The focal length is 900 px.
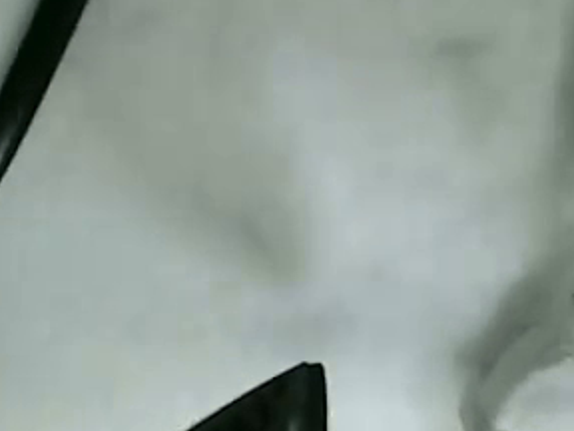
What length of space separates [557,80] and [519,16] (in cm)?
1.1

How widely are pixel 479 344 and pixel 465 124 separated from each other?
3.6 centimetres

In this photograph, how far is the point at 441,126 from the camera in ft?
0.418

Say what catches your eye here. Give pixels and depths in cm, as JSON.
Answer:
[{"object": "white two-prong plastic plug", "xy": [551, 402], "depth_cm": 13.5}]

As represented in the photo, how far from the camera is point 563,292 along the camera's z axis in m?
0.136

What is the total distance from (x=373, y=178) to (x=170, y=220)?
0.030 m

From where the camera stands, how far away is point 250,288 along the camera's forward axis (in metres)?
0.137

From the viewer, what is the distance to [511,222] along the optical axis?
0.132 m

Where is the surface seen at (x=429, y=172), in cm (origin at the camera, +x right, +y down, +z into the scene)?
(2.1, -0.6, 13.0)

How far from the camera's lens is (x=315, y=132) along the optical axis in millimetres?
128

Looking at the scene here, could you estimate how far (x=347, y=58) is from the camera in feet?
0.409

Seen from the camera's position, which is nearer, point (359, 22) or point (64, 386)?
point (359, 22)

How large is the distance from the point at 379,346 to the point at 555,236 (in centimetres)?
3.2

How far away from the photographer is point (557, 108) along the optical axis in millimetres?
126

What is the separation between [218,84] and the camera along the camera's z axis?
0.126m

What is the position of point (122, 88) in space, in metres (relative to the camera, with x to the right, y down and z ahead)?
(-0.022, -0.017, 0.127)

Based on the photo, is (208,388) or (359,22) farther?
(208,388)
